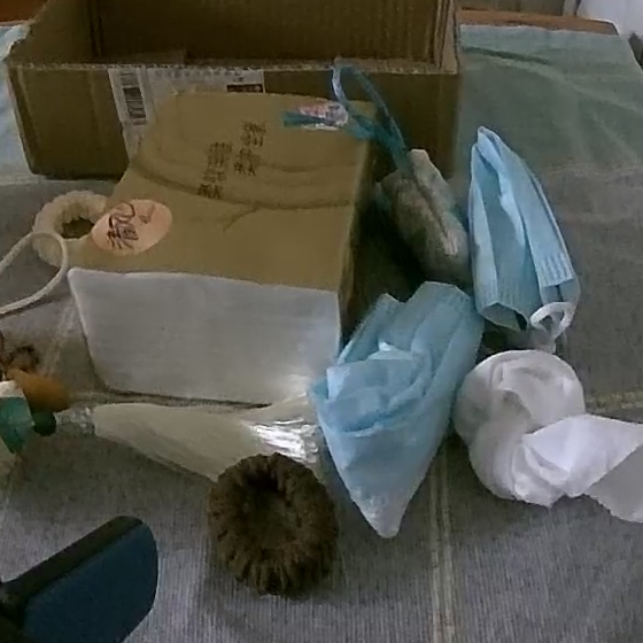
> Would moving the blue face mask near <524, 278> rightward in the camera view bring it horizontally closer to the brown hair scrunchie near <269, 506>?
no
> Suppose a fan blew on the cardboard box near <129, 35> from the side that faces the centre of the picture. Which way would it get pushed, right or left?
left
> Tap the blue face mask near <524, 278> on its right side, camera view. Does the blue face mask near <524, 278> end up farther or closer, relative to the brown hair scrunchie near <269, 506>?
closer
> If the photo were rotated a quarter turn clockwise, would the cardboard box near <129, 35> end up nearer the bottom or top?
top
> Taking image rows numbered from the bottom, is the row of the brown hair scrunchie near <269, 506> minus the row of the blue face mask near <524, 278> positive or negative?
negative
